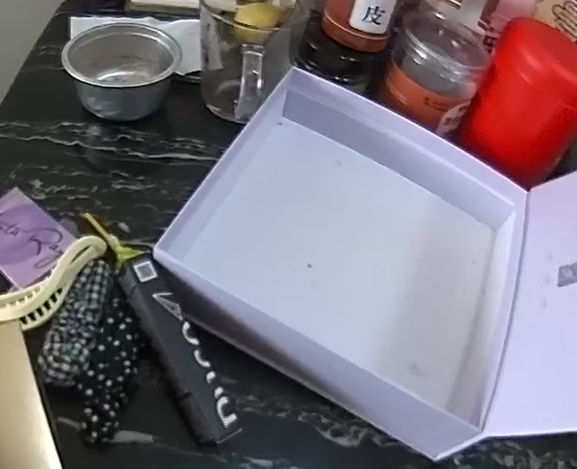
**distance camera the spot at [276, 437]
Report lengths in m. Round it. Number only.**
0.31

**Which of the spot at [553, 315] or the spot at [57, 167] is the shorter distance from the camera?**
spot at [553, 315]

**Estimate depth: the spot at [320, 167]. Report lengths in m. Round it. Number only.**
0.44

**Given the spot at [57, 65] and the spot at [361, 315], return the one farther from the camera.**
spot at [57, 65]

**Distance of the spot at [329, 10] from the lens? Report lengths in m. Round it. Number only.**
0.43

